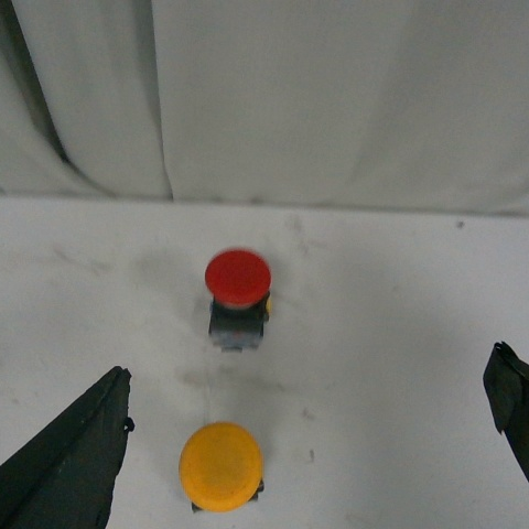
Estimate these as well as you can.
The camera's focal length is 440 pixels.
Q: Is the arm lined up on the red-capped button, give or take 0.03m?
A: Nope
